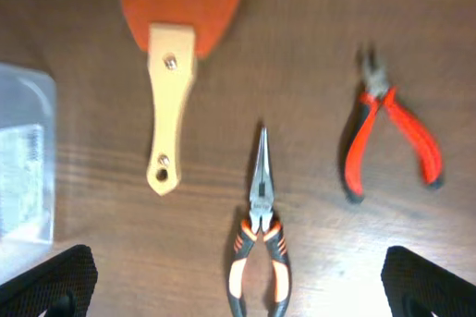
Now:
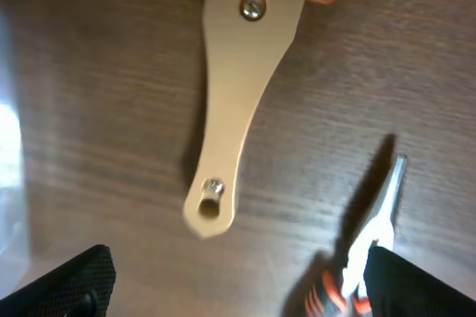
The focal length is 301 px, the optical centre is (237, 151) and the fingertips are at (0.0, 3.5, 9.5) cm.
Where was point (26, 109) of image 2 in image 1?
[59, 132]
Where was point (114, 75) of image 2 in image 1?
[108, 107]
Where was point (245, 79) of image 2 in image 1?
[171, 97]
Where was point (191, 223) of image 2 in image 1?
[152, 185]
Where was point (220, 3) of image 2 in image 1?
[155, 61]
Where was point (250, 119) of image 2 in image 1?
[176, 117]
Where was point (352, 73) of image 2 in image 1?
[230, 89]
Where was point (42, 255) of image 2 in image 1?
[60, 236]
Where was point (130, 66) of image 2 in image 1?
[117, 100]
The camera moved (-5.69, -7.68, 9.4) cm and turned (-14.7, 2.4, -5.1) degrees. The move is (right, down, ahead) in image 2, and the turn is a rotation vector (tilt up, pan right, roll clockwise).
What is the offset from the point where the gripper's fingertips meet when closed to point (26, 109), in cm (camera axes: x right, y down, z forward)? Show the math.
In image 1: (59, 132)
Lens distortion: small
Without the rotation = (59, 132) rotated by (14.7, -2.4, 5.1) degrees = (36, 32)
Disparity in y = 32 - 109 = -77 px
Pixels from centre = 32 - 151 = -119 px
Depth = (focal length · move down - pixels from centre · move ahead) / disparity = (301 · (-7.68) - (-119) · 9.4) / (-77) = (-2311.68 - (-1118.6)) / (-77) = -1193.08 / (-77) = 15.5 cm
Right of the camera = (x - centre x) · depth / focal length = (26 - 237) · 15.5 / 301 = -10.9 cm
Down from the camera = (y - centre y) · depth / focal length = (109 - 151) · 15.5 / 301 = -2.2 cm
Offset = (right, down, depth) - fingertips = (-10.9, -2.2, 15.5) - (0.0, 3.5, 9.5) = (-10.9, -5.7, 6.0) cm
Between the fingers? no
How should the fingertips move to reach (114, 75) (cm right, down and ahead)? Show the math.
In image 1: (108, 107)
Lens distortion: small
Without the rotation = (108, 107) rotated by (14.7, -2.4, 5.1) degrees = (90, 8)
Disparity in y = 8 - 75 = -67 px
Pixels from centre = 8 - 151 = -143 px
Depth = (focal length · move down - pixels from centre · move ahead) / disparity = (301 · (-7.68) - (-143) · 9.4) / (-67) = (-2311.68 - (-1344.2)) / (-67) = -967.48 / (-67) = 14.4 cm
Right of the camera = (x - centre x) · depth / focal length = (114 - 237) · 14.4 / 301 = -5.9 cm
Down from the camera = (y - centre y) · depth / focal length = (75 - 151) · 14.4 / 301 = -3.6 cm
Offset = (right, down, depth) - fingertips = (-5.9, -3.6, 14.4) - (0.0, 3.5, 9.5) = (-5.9, -7.1, 4.9) cm
Between the fingers? no
